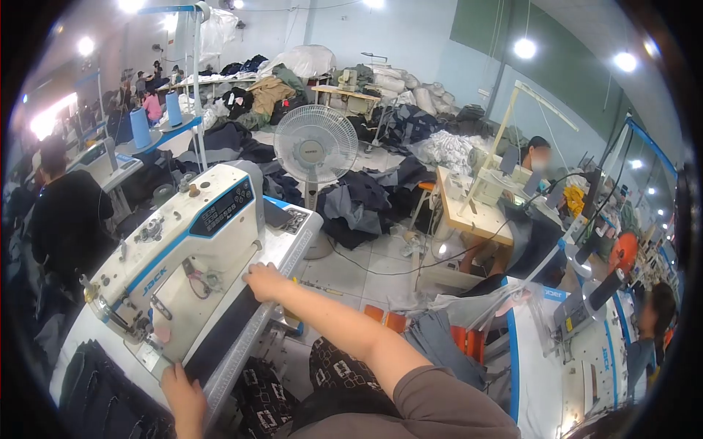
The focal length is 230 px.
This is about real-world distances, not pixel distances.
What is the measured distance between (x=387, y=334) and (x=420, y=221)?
1606 mm

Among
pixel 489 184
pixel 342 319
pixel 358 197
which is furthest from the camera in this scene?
pixel 358 197

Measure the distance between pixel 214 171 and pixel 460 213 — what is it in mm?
889

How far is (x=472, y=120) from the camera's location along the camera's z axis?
93.46 inches

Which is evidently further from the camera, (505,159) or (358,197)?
(358,197)

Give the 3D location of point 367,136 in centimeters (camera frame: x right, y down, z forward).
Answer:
(23.6, -98.8, 252.1)

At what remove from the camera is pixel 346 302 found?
4.143 feet

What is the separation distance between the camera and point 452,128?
2.613 metres

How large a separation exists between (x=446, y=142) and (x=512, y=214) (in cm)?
204.7

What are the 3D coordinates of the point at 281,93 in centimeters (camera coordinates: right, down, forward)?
(-93.8, -180.4, 273.0)

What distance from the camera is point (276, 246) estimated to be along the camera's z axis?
607 mm

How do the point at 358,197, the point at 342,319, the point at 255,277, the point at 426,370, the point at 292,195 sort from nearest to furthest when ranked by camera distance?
the point at 426,370 < the point at 342,319 < the point at 255,277 < the point at 358,197 < the point at 292,195

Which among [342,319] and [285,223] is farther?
[285,223]

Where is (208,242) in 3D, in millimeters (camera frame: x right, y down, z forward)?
(-287, 45, 400)

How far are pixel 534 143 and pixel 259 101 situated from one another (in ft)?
10.602

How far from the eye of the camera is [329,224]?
1.449 meters

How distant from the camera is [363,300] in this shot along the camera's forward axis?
49.77 inches

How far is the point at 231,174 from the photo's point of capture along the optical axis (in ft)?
1.499

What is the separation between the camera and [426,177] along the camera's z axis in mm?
1508

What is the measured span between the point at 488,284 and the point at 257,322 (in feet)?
3.250

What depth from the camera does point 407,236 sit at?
163.1 cm

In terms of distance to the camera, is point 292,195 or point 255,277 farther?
point 292,195

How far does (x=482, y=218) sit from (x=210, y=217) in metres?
0.992
